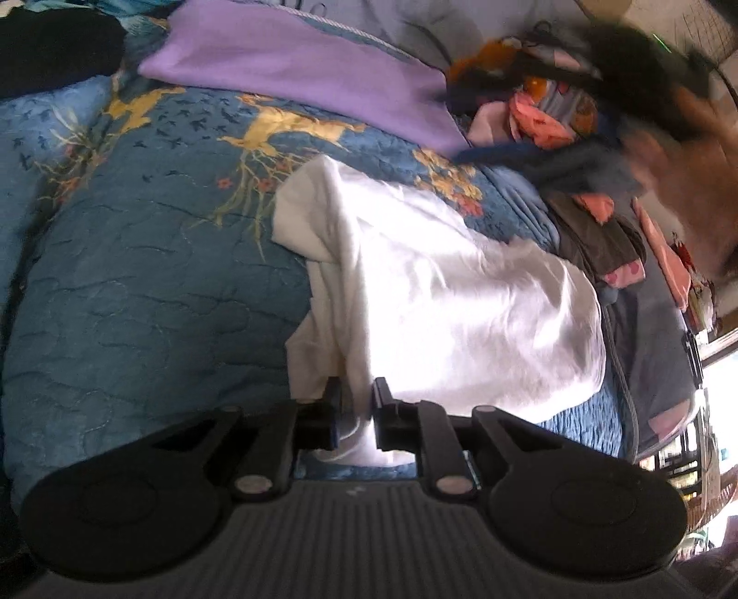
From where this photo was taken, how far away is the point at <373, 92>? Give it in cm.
approx. 33.8 centimetres
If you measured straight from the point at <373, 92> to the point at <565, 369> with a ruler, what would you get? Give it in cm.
approx. 36.2 centimetres
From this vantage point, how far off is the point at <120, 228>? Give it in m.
approx. 0.170 metres
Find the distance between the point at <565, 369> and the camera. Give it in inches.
approx. 11.3 inches
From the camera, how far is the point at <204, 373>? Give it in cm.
approx. 15.9 centimetres
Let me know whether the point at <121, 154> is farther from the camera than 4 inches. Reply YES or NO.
YES
